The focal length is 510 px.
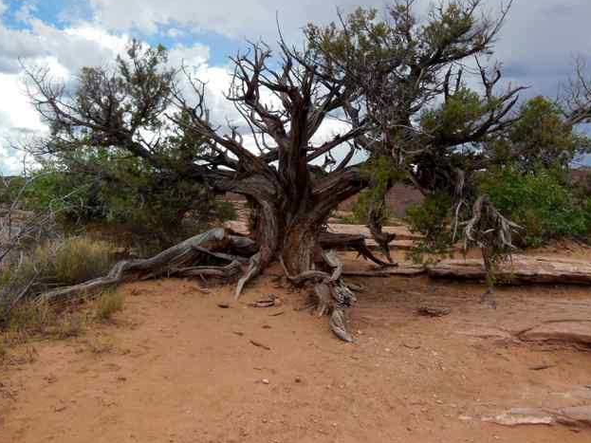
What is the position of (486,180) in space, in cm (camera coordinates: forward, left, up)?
(796, -294, 63)

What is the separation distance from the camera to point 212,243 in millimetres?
9304

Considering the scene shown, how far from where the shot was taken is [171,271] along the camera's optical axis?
29.5 feet

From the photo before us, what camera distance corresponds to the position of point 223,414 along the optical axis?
4.59 m

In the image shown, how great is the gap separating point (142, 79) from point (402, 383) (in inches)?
315

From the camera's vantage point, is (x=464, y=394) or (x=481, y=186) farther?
(x=481, y=186)

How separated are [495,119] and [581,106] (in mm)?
1802

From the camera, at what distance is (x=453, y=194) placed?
320 inches

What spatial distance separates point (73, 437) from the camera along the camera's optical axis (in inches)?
157

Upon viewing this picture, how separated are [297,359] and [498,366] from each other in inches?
92.5

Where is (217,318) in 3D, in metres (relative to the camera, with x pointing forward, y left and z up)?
(7.28, 1.11, -1.37)

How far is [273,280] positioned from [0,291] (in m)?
4.28

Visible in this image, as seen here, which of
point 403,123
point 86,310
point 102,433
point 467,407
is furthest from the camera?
point 403,123

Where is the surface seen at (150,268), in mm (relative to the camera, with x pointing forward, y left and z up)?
(8820, 2513, -819)

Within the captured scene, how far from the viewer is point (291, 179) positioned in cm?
894

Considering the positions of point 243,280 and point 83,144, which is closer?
point 243,280

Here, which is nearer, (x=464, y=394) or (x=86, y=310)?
(x=464, y=394)

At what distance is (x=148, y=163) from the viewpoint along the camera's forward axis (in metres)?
10.3

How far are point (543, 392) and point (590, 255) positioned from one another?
9363 mm

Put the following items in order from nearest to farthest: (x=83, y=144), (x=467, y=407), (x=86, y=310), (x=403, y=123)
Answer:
(x=467, y=407) → (x=86, y=310) → (x=403, y=123) → (x=83, y=144)

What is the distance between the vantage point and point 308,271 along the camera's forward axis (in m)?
8.52

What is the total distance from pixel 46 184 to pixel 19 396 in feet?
26.0

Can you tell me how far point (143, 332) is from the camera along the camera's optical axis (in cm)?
642
